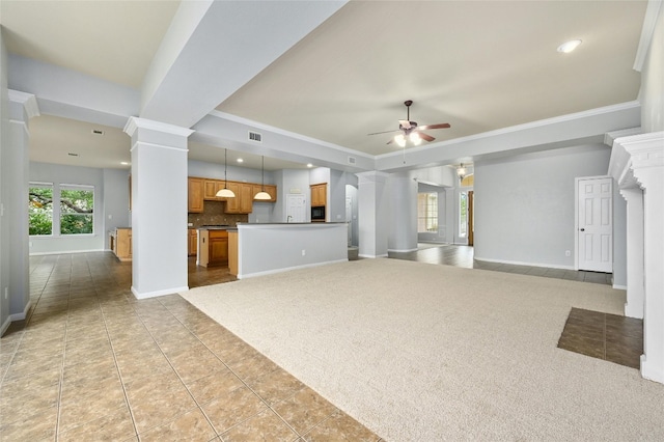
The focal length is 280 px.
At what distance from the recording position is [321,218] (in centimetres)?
1002

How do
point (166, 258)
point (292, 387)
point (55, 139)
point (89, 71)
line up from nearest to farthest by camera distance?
point (292, 387)
point (89, 71)
point (166, 258)
point (55, 139)

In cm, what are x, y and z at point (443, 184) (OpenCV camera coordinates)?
(451, -149, 1134)

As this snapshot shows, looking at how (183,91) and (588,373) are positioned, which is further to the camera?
(183,91)

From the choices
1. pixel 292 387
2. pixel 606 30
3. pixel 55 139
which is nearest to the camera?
pixel 292 387

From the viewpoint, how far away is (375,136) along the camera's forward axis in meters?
5.98

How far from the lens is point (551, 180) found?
634cm

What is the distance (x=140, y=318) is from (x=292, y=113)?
141 inches

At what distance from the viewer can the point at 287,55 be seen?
118 inches

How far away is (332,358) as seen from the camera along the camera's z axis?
2.23 m

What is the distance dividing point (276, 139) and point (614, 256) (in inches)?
242

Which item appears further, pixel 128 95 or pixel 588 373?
pixel 128 95

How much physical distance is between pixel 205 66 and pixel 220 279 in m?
3.77

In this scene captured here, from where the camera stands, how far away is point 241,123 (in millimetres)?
4930

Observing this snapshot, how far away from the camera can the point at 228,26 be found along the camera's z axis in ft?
6.28

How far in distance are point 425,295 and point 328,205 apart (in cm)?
603

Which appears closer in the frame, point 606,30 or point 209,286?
point 606,30

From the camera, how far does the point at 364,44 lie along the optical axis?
2822mm

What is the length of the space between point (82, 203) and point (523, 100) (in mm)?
11997

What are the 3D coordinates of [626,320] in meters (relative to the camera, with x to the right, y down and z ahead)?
(3.19, 1.08, 3.05)

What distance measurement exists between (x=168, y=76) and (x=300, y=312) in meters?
2.78

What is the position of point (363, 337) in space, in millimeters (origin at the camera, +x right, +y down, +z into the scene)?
(295, 1087, 2613)

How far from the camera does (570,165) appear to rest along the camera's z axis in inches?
241
